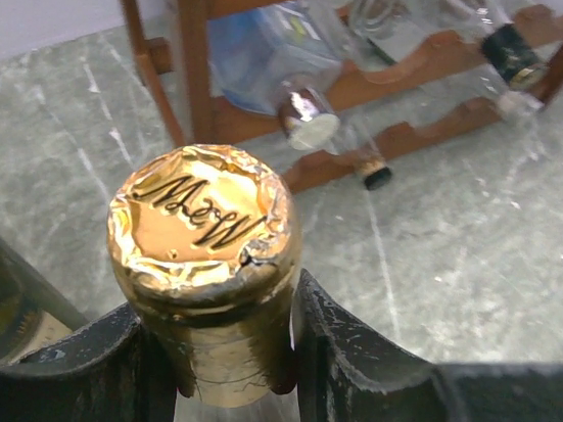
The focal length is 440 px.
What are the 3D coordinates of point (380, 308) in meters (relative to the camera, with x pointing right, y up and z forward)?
(0.088, -0.087, 0.396)

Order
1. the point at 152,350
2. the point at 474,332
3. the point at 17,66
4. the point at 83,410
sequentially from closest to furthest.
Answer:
the point at 83,410 → the point at 152,350 → the point at 474,332 → the point at 17,66

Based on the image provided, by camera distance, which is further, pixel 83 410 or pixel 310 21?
pixel 310 21

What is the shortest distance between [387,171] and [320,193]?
0.231ft

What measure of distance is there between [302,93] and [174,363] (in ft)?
0.67

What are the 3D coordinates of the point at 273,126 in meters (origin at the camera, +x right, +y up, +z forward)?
(-0.006, 0.062, 0.328)

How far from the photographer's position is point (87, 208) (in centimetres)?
41.8

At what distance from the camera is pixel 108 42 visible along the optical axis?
1.746 ft

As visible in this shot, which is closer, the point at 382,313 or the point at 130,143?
the point at 382,313

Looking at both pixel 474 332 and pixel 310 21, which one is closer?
pixel 310 21

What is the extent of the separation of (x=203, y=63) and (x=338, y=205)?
23.5 cm

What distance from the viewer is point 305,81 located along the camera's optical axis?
275mm

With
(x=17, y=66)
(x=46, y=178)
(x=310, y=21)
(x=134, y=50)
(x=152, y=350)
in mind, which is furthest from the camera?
(x=17, y=66)

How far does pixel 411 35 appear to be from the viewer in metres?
0.55

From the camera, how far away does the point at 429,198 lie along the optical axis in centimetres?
46.0

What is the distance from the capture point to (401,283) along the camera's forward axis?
0.41m

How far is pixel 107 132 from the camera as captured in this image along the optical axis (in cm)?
46.5

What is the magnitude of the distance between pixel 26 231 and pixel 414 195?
0.38 metres

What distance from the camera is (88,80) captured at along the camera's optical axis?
500mm

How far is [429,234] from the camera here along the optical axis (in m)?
0.44

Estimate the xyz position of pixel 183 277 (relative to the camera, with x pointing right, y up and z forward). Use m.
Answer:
(-0.014, -0.010, 0.063)

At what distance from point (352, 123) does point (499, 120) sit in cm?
18.3

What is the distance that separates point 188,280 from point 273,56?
0.746 ft
